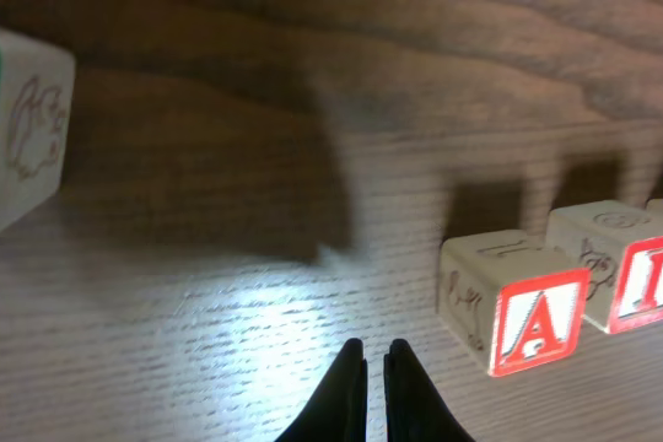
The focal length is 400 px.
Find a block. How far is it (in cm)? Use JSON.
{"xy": [512, 286], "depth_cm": 9.9}
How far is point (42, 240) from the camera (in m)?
0.087
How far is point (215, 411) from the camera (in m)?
0.116
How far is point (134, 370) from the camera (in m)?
0.104
